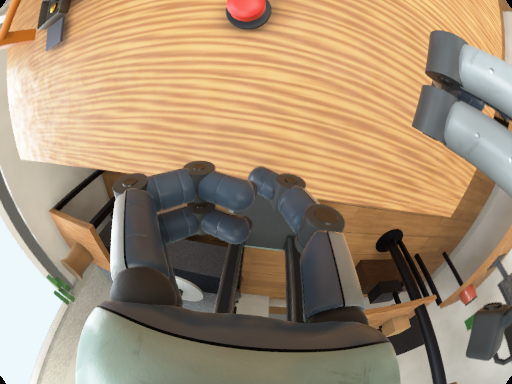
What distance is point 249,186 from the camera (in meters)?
0.083

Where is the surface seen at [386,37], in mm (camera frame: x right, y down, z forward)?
(219, -259, 188)

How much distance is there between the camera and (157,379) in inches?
0.62

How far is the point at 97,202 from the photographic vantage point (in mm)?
1287

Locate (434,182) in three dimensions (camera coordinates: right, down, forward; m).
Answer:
(0.441, -0.023, 0.321)

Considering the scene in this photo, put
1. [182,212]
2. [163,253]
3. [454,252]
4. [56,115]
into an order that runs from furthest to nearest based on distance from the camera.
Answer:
[454,252], [56,115], [182,212], [163,253]

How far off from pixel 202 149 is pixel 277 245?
3.256 ft

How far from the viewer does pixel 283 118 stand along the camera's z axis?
0.961ft

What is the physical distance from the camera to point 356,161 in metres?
0.321

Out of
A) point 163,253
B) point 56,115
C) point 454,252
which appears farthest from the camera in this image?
point 454,252

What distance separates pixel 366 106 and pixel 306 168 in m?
0.160

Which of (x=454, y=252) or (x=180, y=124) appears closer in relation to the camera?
(x=180, y=124)

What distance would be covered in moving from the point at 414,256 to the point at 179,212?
2.578 meters

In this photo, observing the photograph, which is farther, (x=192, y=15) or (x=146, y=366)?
(x=192, y=15)

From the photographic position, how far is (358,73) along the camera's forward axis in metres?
0.235

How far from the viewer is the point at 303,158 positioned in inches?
12.93

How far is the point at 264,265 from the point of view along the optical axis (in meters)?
1.750

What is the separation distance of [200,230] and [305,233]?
0.057 metres

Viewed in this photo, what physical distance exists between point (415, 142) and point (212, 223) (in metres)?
0.411

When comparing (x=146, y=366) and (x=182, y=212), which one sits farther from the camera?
(x=182, y=212)

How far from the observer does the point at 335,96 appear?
263 mm

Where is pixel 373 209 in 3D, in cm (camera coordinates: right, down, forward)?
(93.2, 13.9, 130.4)

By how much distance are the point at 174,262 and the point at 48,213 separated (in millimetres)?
1022
